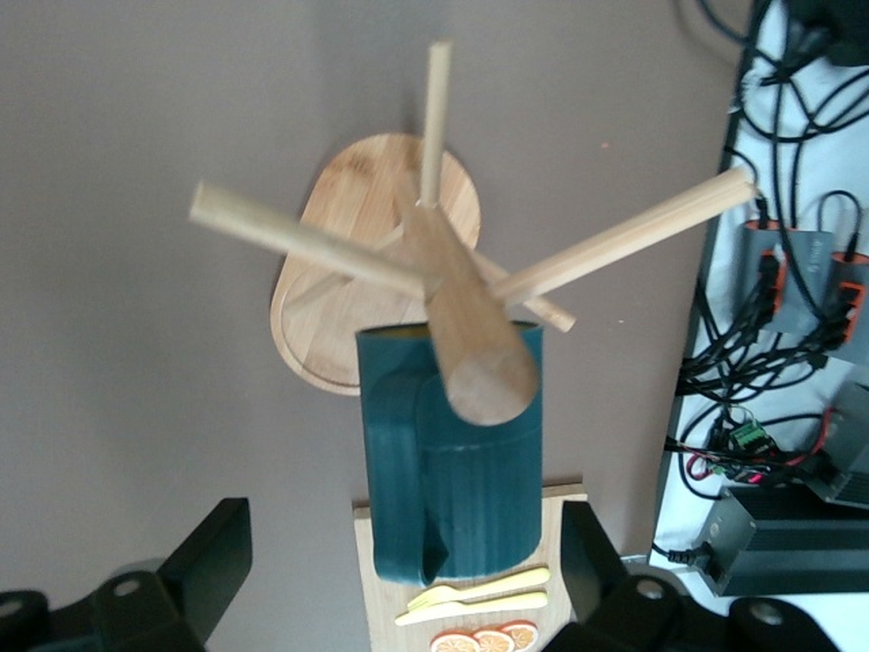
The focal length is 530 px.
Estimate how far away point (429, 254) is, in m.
0.202
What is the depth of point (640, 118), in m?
0.395
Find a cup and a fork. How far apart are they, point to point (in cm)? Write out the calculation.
Cup: pixel (454, 482), depth ~ 17.3 cm
Fork: pixel (530, 577), depth ~ 57.5 cm
Offset in the image plane ~ 24.0 cm
Depth offset = 57.5 - 17.3 = 40.2 cm
Total distance = sqrt(offset in the image plane**2 + depth offset**2) = sqrt(24.0**2 + 40.2**2) = 46.8 cm
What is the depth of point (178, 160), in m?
0.367
